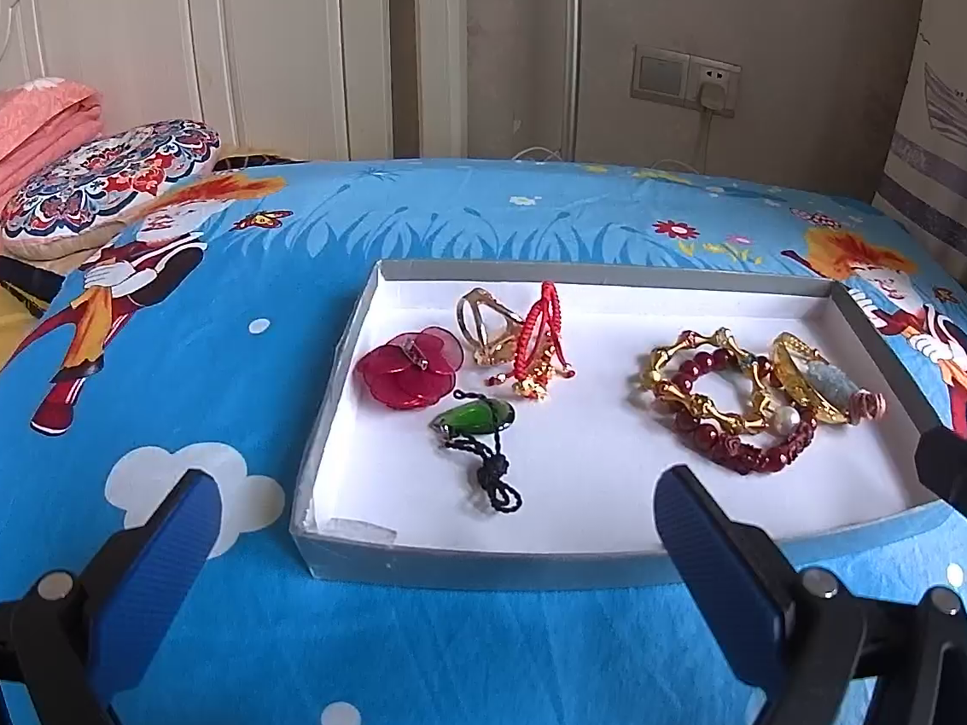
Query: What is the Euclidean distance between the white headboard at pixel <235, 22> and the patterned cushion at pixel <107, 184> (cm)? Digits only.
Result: 42.2
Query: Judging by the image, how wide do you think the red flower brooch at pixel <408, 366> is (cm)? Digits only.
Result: 4.8
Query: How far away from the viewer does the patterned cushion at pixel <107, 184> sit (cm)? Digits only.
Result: 56.7
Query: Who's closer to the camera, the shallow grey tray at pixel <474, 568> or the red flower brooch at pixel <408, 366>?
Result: shallow grey tray
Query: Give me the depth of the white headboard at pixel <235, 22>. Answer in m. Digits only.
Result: 0.777
